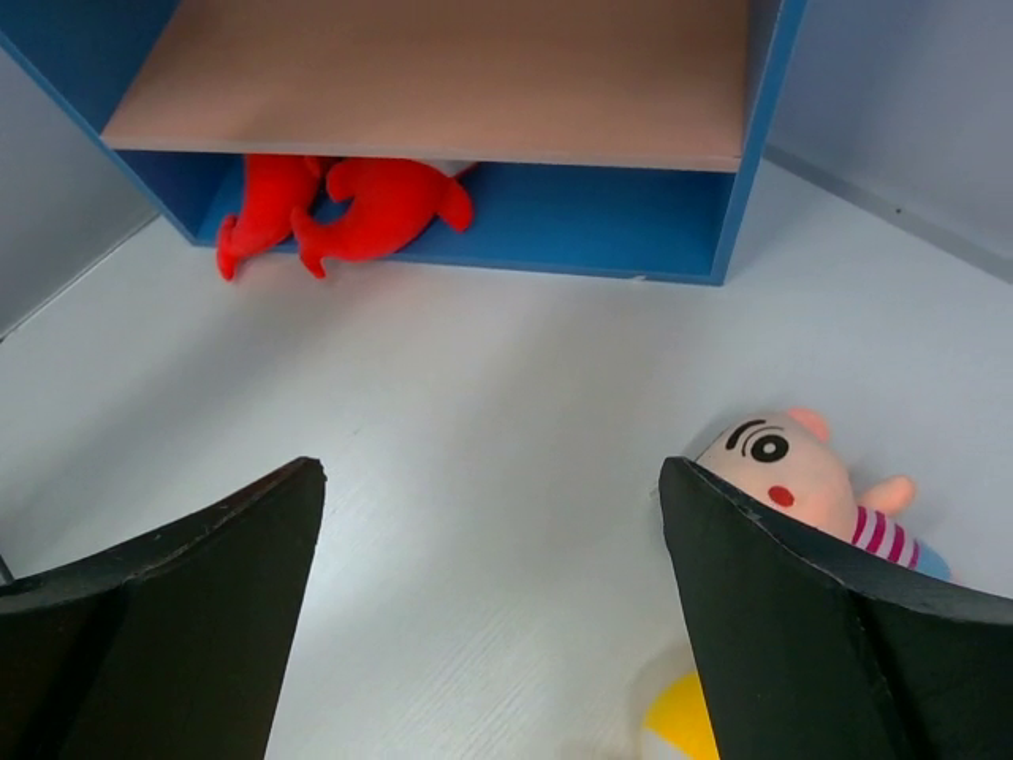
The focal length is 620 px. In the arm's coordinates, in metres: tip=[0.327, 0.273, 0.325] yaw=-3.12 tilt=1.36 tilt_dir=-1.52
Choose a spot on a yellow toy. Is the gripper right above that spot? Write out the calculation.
Yellow toy: at (676, 732)
Where the gripper would land: (555, 625)
Gap right in the picture ~ 0.066 m
Gap up in the picture ~ -0.062 m
Picture right, in the arm's axes = (cos(yaw), sin(yaw)) = (cos(-3.12), sin(-3.12)) = (-1.000, -0.022)
Picture up, in the arm's axes = (-sin(yaw), cos(yaw)) = (0.022, -1.000)
Move = gap right * picture right + gap up * picture up = 0.066 * (-1.000, -0.022) + (-0.062) * (0.022, -1.000) = (-0.067, 0.061) m
Goal = tip + move = (0.327, 0.273) + (-0.067, 0.061) = (0.260, 0.334) m
Length of the move = sqrt((-0.067)**2 + 0.061**2) = 0.091 m
Lined up (within 0.02 m)? 0.091 >= 0.02, so no
